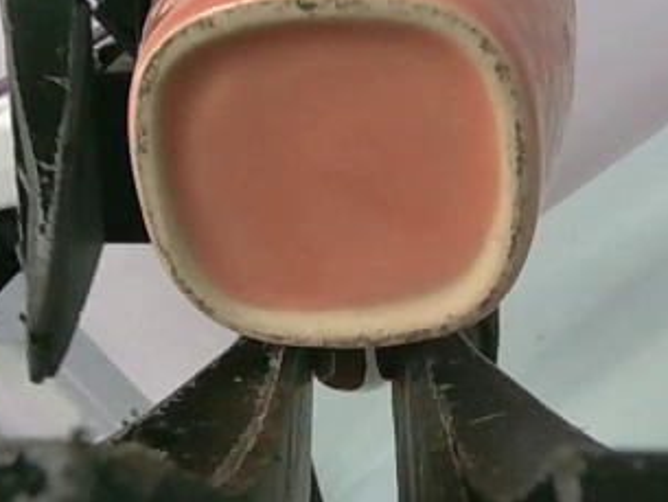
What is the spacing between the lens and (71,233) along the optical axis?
0.194 metres

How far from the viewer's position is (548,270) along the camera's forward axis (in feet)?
2.728

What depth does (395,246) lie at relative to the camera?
96 millimetres

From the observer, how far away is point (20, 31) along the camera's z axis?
0.205m

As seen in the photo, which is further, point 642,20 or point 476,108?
point 642,20

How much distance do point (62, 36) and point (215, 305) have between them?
13.1cm

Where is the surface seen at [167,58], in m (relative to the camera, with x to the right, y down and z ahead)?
(-0.017, -0.020, 0.087)

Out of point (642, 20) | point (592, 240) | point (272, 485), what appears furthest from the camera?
point (642, 20)

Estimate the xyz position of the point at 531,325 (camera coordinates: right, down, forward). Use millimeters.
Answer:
(180, 67, 782)

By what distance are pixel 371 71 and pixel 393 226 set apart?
0.058ft

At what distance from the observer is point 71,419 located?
604mm

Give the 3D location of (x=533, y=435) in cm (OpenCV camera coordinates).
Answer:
(1.8, 1.7, 8.0)

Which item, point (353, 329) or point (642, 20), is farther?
point (642, 20)

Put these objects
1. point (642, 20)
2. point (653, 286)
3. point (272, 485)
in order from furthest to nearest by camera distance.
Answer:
point (642, 20) > point (653, 286) > point (272, 485)

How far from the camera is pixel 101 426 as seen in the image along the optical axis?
598 millimetres

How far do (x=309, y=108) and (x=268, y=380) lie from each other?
0.099 feet

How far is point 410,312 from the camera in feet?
0.325

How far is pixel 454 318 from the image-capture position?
0.324 ft

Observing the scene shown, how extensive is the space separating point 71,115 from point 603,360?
1.901 ft

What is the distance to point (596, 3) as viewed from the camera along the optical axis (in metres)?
0.902

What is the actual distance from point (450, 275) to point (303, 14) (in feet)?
0.109

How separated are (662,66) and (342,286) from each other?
0.946 m

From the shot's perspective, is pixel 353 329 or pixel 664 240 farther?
pixel 664 240
